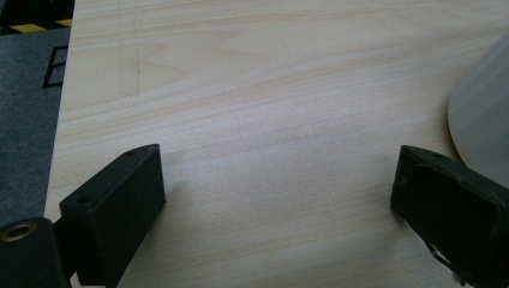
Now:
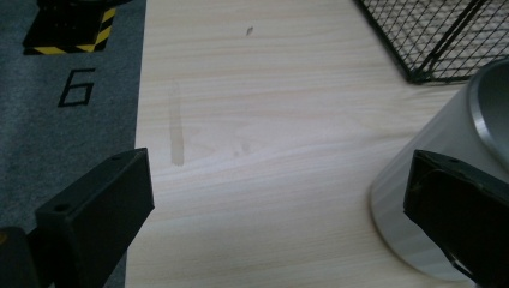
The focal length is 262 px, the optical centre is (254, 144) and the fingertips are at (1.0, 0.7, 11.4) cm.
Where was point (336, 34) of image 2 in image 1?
out of view
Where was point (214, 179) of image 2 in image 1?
[187, 112]
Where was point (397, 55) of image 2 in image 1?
out of view
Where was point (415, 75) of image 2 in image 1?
out of view
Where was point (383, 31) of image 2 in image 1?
out of view
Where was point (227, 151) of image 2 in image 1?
[207, 72]
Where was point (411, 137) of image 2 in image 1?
[493, 35]
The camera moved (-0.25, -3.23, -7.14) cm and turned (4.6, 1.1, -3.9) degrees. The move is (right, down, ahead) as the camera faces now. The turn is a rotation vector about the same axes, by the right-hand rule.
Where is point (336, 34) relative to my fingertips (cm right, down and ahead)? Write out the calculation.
Match in image 1: out of view, so can't triangulate
Depth by eye ≈ 28.7 cm
Right of the camera ≈ 9.1 cm
Down from the camera ≈ -12.2 cm
Offset = (right, down, depth) − fingertips = (9.1, -12.2, 28.7) − (1.0, 0.7, 11.4) = (8.1, -12.9, 17.3) cm
Is that point where the fingertips would close? no
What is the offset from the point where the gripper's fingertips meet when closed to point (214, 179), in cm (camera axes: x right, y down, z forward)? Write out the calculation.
Match in image 1: (187, 112)
Lens distortion: small
Corrected for the turn = (187, 112) rotated by (-4.6, -1.1, 3.9) degrees = (184, 128)
Parallax in y = 128 − 179 = -51 px
Pixels from centre = 128 − 144 = -16 px
Depth = (focal length × move down − pixels from centre × move ahead) / parallax = (262 × (-3.23) − (-16) × (-7.14)) / (-51) = (-846.26 − 114.24) / (-51) = -960.5 / (-51) = 18.8 cm
Right of the camera = (x − centre x) × depth / focal length = (214 − 254) × 18.8 / 262 = -2.9 cm
Down from the camera = (y − centre y) × depth / focal length = (179 − 144) × 18.8 / 262 = 2.5 cm
Offset = (right, down, depth) − fingertips = (-2.9, 2.5, 18.8) − (1.0, 0.7, 11.4) = (-3.9, 1.8, 7.4) cm
Is that point where the fingertips would close? no
